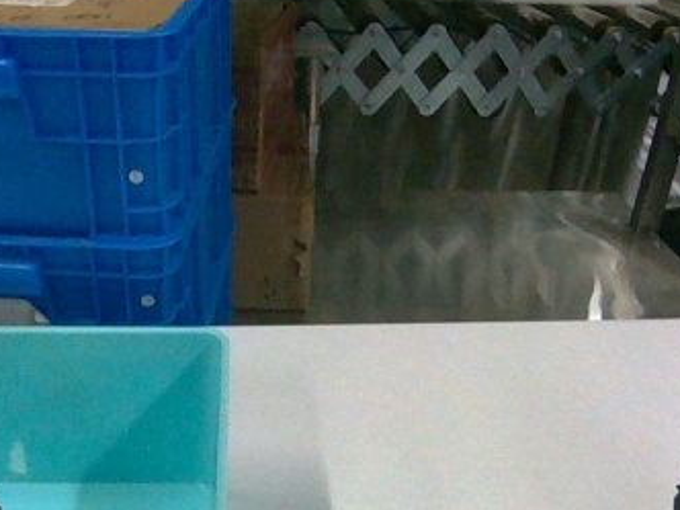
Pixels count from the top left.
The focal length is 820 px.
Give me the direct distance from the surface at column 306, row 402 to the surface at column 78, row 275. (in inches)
Best guess: 8.9 inches.
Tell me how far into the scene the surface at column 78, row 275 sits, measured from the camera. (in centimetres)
I'd estimate 64.0 centimetres.
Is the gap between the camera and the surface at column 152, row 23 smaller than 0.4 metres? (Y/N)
N
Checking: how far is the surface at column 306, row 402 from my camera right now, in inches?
Estimated at 21.3 inches.
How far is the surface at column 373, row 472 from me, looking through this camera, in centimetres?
The surface at column 373, row 472 sits about 49.0 centimetres away.
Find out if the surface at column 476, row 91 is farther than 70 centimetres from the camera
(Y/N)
Y
